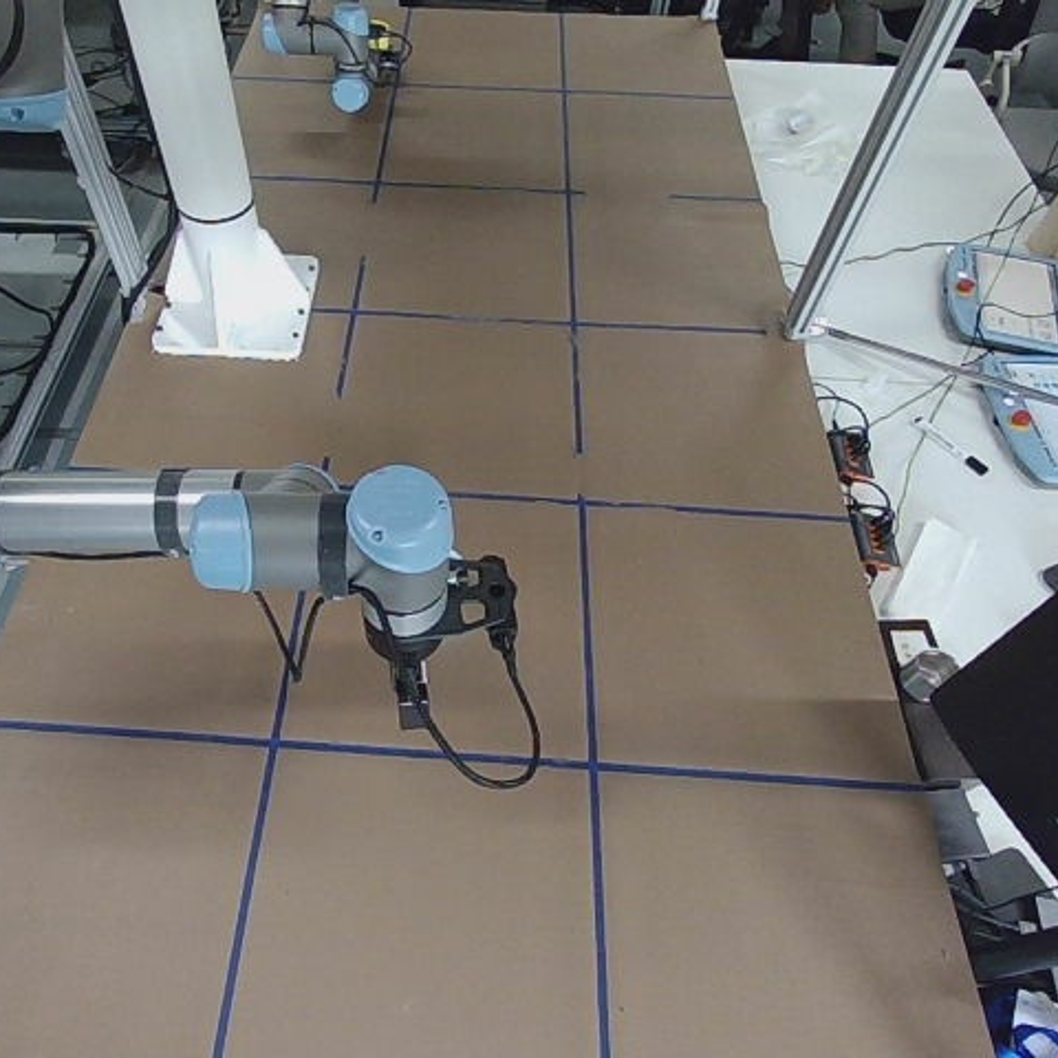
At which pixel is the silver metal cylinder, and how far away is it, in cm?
(920, 677), 108.0 cm
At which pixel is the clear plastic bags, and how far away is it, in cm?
(796, 139), 195.3 cm
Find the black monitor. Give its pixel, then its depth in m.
(1048, 708), 0.823 m
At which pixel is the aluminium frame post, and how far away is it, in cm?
(933, 36), 101.6 cm
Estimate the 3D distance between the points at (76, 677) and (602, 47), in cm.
194.7
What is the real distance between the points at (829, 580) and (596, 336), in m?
0.574
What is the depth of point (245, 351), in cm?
141.4
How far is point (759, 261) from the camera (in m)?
1.577
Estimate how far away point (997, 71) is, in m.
2.608
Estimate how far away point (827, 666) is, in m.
1.084
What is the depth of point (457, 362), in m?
1.410
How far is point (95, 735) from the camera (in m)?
1.030
